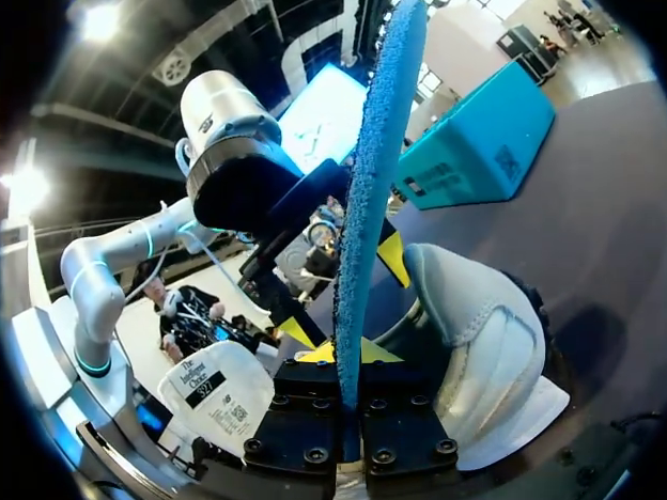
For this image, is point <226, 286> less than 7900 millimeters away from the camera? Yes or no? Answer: Yes
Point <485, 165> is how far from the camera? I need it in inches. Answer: 9.2 inches
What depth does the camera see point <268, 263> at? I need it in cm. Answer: 19.7 centimeters
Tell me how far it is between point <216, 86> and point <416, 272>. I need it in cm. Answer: 30.3 centimeters
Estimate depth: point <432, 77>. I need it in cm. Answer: 422.8 centimeters
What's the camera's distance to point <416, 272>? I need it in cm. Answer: 9.4 centimeters
